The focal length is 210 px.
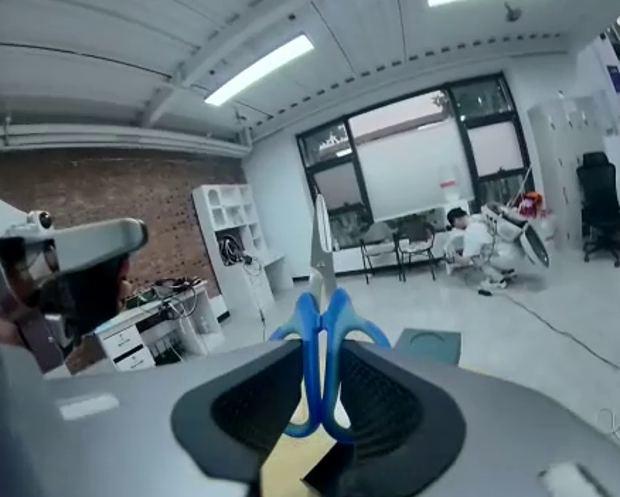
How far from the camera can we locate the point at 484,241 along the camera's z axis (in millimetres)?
1621

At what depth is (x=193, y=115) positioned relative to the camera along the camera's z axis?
2.37 meters

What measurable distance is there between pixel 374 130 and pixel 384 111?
0.35 m

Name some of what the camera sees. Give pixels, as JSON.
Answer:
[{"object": "scissors", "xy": [322, 353]}]

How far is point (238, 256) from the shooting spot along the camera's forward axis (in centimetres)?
281.1

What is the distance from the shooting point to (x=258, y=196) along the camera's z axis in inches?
148.74

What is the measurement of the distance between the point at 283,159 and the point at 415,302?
2956 millimetres

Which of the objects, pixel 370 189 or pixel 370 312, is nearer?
pixel 370 312

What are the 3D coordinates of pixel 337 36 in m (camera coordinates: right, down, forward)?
(0.247, -2.147, 1.562)

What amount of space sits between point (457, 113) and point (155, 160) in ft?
13.71

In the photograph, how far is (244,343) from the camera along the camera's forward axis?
2.18m

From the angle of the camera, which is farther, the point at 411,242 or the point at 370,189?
the point at 370,189

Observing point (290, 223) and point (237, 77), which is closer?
point (237, 77)

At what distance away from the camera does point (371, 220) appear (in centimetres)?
330.5

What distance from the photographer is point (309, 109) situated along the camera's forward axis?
9.460 feet

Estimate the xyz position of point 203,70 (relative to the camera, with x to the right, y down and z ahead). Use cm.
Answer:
(-99.7, -158.5, 145.4)

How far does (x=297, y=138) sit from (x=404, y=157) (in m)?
1.77

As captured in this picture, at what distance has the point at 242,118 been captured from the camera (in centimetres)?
246.0
